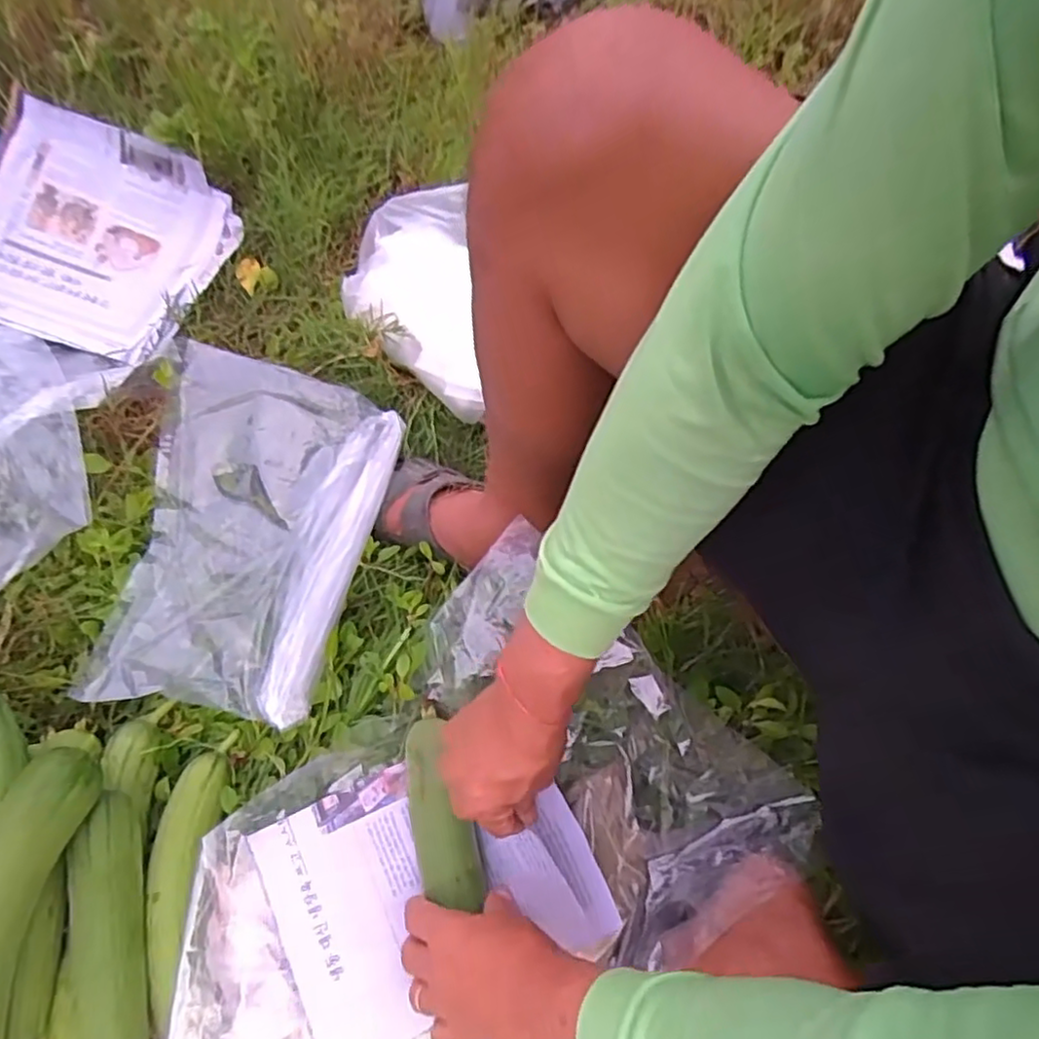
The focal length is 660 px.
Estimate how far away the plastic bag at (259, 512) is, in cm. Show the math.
Edges: (293, 369), (199, 706)
Physical span ≈ 34.7 cm
Span in pixels = √((293 − 199)² + (706 − 369)²) = 350 px
Distance from the camera = focal length × physical span ÷ span in pixels = 660 × 34.7 ÷ 350 = 65.4 cm
